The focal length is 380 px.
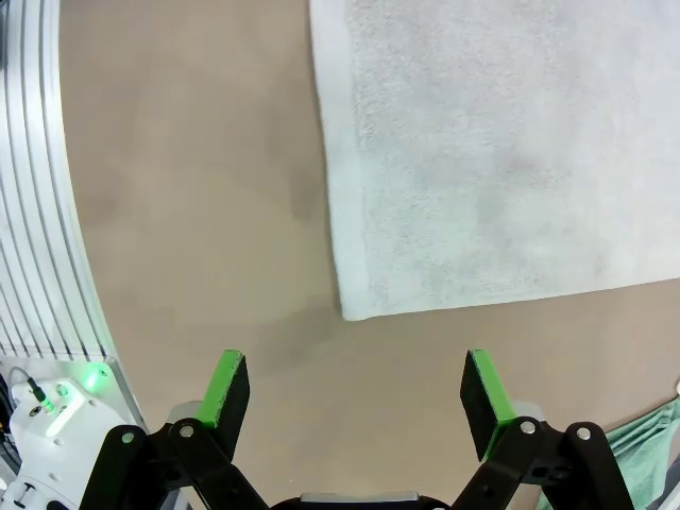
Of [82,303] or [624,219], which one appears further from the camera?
[82,303]

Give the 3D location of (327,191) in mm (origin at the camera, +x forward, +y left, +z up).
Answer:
(188, 7, 36)

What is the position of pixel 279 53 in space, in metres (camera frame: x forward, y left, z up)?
(0.162, 0.029, 0.100)

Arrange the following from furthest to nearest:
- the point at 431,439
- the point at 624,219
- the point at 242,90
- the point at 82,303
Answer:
the point at 82,303, the point at 431,439, the point at 624,219, the point at 242,90

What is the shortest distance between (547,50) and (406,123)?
0.09 m

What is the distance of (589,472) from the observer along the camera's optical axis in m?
0.07

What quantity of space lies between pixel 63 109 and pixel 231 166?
111 mm

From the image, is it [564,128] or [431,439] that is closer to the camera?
[564,128]

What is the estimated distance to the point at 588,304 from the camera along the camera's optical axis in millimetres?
218

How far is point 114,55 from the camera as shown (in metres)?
0.16

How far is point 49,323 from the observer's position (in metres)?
0.37

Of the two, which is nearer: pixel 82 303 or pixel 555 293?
pixel 555 293

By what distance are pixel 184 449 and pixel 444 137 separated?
0.562ft

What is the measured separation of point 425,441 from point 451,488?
76 mm

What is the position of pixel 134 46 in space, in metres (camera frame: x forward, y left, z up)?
(0.156, 0.107, 0.113)

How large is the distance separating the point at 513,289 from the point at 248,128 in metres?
0.17

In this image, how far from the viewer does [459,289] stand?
0.690 feet

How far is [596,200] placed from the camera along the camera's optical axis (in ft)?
0.63

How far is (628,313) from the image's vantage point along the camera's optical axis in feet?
0.73

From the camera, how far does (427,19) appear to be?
157 millimetres

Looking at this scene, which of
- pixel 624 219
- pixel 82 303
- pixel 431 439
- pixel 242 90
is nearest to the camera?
pixel 242 90

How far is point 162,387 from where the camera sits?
0.765ft

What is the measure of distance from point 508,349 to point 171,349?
0.21 metres
